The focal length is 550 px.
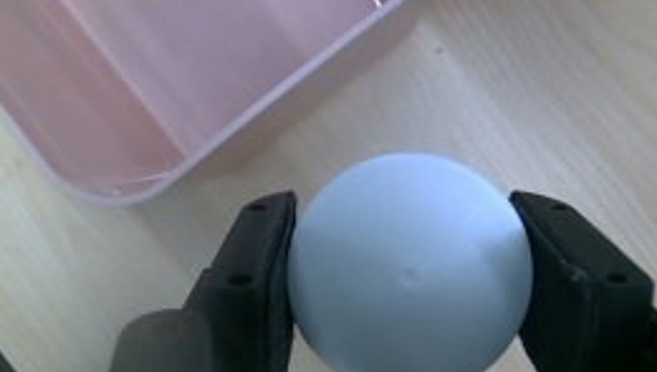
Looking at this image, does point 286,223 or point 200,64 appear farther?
point 200,64

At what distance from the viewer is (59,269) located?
0.965 ft

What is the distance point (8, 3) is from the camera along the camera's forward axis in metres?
0.222

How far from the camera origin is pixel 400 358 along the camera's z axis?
8.5 cm

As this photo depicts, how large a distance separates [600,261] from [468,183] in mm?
24

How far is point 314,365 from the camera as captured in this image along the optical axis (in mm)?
296

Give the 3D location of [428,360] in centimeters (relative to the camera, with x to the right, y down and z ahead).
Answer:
(1.6, 2.7, 8.4)

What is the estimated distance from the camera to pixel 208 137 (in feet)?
0.945

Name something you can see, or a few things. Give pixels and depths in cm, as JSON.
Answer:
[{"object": "pale blue-white ball", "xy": [405, 277], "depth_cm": 8.5}]

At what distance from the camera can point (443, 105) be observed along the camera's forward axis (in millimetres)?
284

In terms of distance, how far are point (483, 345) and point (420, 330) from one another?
10 millimetres

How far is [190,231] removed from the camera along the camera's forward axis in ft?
0.957

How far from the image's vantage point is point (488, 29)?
0.921ft

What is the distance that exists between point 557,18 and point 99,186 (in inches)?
9.13

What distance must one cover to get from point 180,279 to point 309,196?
8.1 centimetres

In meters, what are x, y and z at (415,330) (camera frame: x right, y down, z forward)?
(0.014, 0.022, 0.084)
